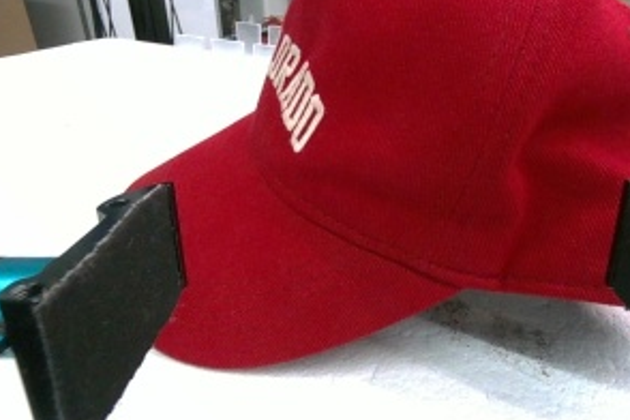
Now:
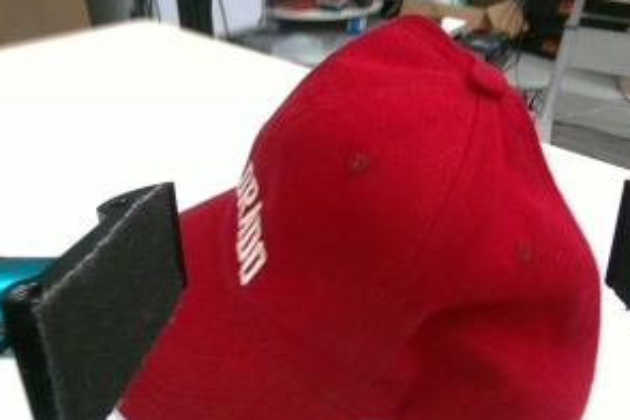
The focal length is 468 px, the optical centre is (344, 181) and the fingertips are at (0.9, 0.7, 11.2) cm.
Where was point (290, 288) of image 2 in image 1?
[362, 129]
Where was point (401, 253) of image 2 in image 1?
[507, 33]
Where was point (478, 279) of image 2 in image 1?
[597, 64]
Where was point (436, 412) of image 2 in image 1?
[553, 253]
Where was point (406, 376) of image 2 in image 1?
[516, 209]
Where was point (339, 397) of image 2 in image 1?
[431, 262]
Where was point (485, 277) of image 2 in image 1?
[604, 61]
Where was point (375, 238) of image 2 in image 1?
[470, 22]
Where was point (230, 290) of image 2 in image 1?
[279, 168]
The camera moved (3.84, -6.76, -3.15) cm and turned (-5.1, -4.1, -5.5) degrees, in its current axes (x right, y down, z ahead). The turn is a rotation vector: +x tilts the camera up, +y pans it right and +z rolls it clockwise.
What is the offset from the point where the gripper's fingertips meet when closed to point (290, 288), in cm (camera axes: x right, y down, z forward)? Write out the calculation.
Same point in image 1: (362, 129)
Lens distortion: small
With the camera's turn undone = (362, 129) rotated by (5.1, 4.1, 5.5) degrees = (403, 90)
Shift in y = 90 − 288 = -198 px
Pixels from centre = 90 − 181 = -91 px
Depth = (focal length × move down − pixels from centre × move ahead) / shift = (468 × (-6.76) − (-91) × (-3.15)) / (-198) = (-3163.68 − 286.65) / (-198) = -3450.33 / (-198) = 17.4 cm
Right of the camera = (x − centre x) × depth / focal length = (290 − 344) × 17.4 / 468 = -2.0 cm
Down from the camera = (y − centre y) × depth / focal length = (288 − 181) × 17.4 / 468 = 4.0 cm
From the fingertips = (right, down, depth) − fingertips = (-2.0, 4.0, 17.4) − (0.9, 0.7, 11.2) = (-2.9, 3.3, 6.2) cm
Between the fingers? no
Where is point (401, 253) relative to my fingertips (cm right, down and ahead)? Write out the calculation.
Same point in image 1: (507, 33)
Lens distortion: small
With the camera's turn undone = (507, 33) rotated by (5.1, 4.1, 5.5) degrees = (568, 0)
Shift in y = 0 − 253 = -253 px
Pixels from centre = 0 − 181 = -181 px
Depth = (focal length × move down − pixels from centre × move ahead) / shift = (468 × (-6.76) − (-181) × (-3.15)) / (-253) = (-3163.68 − 570.15) / (-253) = -3733.83 / (-253) = 14.8 cm
Right of the camera = (x − centre x) × depth / focal length = (401 − 344) × 14.8 / 468 = 1.8 cm
Down from the camera = (y − centre y) × depth / focal length = (253 − 181) × 14.8 / 468 = 2.3 cm
From the fingertips = (right, down, depth) − fingertips = (1.8, 2.3, 14.8) − (0.9, 0.7, 11.2) = (0.9, 1.6, 3.6) cm
Between the fingers? no
